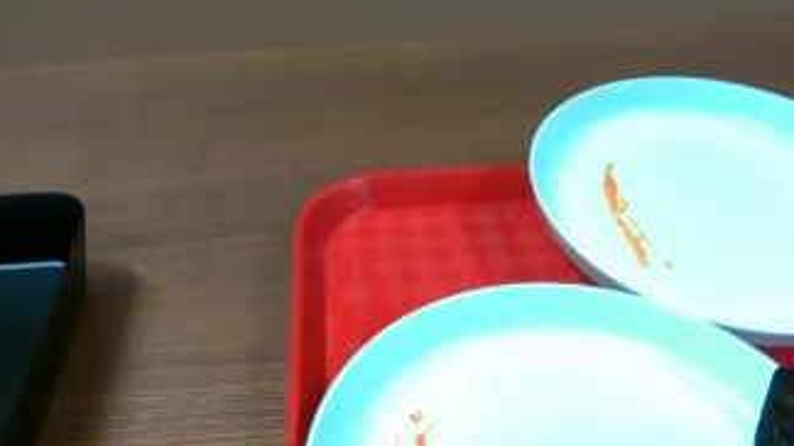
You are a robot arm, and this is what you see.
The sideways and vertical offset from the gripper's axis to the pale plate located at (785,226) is 206 millimetres right and 139 millimetres down.
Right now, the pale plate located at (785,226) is 357 millimetres from the gripper tips.
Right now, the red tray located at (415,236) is 306 millimetres from the gripper tips.
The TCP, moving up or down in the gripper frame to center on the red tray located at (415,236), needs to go 150 millimetres down.
